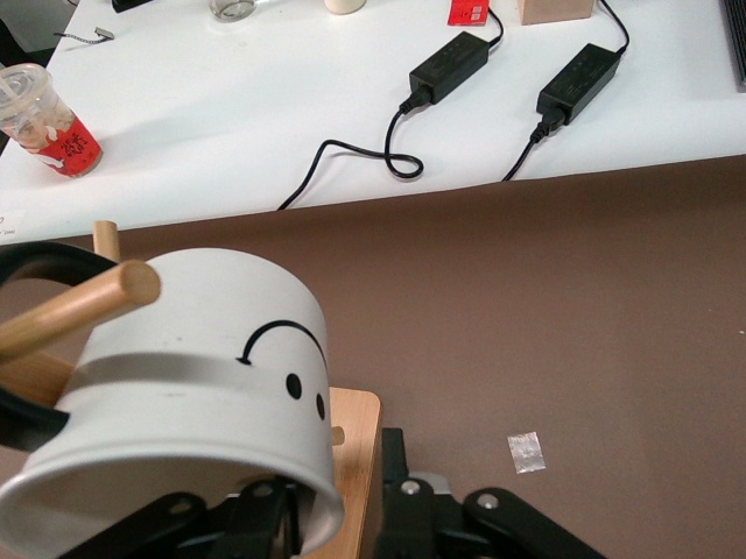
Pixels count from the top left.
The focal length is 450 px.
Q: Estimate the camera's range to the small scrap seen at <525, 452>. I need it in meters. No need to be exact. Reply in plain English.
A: From the viewpoint of this photo, the small scrap seen at <525, 452> is 0.37 meters away.
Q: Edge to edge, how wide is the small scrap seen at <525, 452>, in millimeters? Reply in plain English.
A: The estimated width of the small scrap seen at <525, 452> is 24 millimeters.
